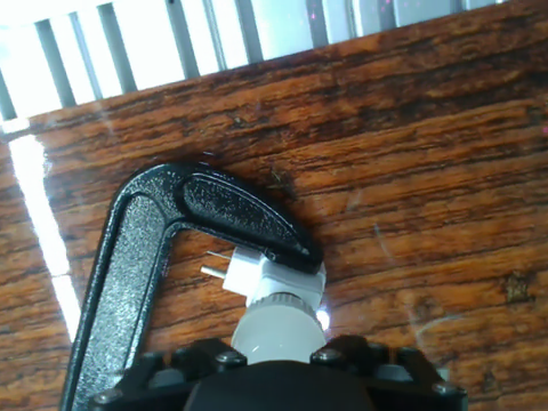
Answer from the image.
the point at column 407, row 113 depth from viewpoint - 313 mm
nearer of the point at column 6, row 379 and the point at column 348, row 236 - the point at column 348, row 236
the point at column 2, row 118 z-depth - 331 mm
